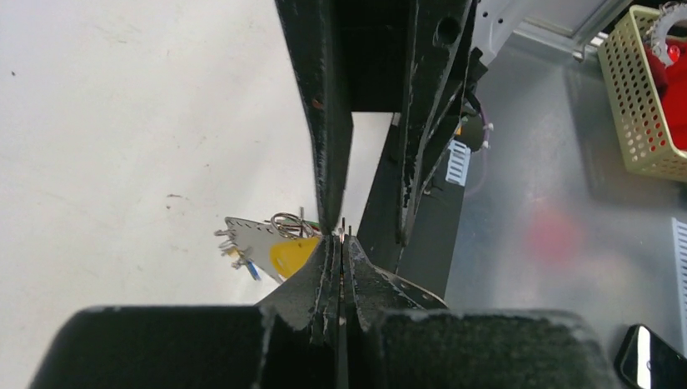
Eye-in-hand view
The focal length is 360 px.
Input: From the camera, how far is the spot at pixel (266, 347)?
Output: ~3.3 cm.
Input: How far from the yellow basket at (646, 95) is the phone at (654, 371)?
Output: ~40.1 cm.
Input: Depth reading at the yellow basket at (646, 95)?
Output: ~55.4 cm.
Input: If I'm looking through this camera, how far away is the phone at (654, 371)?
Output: ~44.4 cm.
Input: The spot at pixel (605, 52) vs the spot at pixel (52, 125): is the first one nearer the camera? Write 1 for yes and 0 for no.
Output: 0
